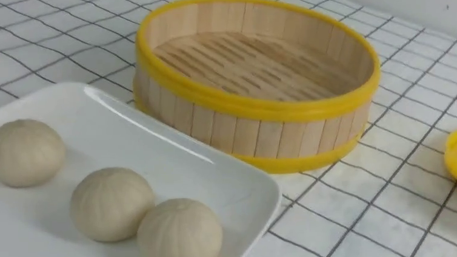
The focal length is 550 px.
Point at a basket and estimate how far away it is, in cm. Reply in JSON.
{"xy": [257, 74], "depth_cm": 53.1}
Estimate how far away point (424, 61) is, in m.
0.68
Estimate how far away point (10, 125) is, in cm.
38.4
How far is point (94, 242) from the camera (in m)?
0.36
